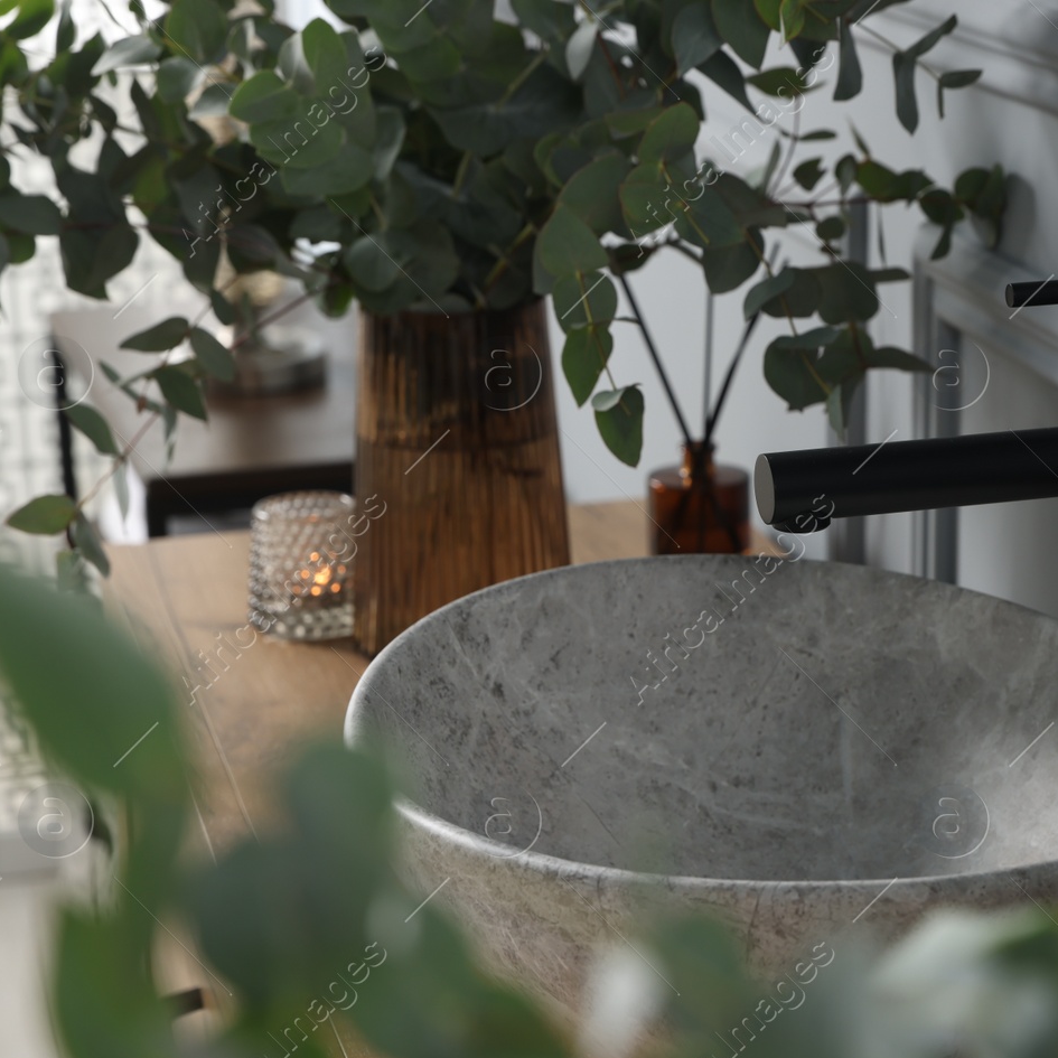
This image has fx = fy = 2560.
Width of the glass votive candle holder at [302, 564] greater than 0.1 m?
nope
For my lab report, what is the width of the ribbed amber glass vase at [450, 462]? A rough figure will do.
0.1 m
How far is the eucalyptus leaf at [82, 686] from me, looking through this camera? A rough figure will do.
0.5 m
